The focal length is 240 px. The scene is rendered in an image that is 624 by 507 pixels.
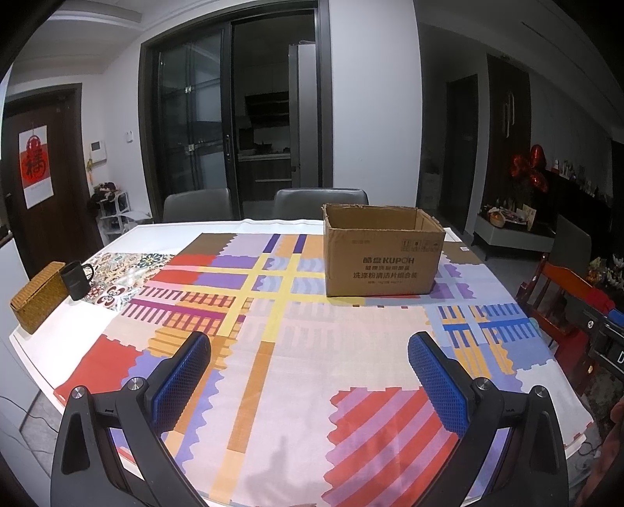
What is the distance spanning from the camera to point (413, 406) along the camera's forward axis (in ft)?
0.878

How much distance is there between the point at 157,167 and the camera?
5.514 feet

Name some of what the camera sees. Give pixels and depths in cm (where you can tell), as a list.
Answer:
- dark mug [75,280]
- patterned tablecloth [297,351]: 37.1 cm
- open brown cardboard box [385,251]: 42.9 cm
- woven basket [37,296]

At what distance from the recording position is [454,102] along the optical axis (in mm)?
2369

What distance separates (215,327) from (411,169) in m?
1.540

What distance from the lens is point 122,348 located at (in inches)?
13.60

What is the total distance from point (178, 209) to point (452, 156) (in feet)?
11.540

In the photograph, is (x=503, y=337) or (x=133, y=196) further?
(x=133, y=196)

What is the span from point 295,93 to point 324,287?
1634mm

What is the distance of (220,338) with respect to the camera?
0.393 metres

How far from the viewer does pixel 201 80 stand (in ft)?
4.256

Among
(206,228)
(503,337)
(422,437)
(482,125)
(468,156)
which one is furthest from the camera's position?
(468,156)

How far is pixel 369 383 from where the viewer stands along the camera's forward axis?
0.312 meters

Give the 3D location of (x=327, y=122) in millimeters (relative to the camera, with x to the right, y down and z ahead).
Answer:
(118, -915, 1341)

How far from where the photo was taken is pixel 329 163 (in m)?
1.483

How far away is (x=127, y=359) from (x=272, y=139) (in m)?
3.885

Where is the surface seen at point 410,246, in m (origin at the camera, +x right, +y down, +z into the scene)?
(0.189, -0.035, 0.421)

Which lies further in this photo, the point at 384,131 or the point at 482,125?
the point at 482,125
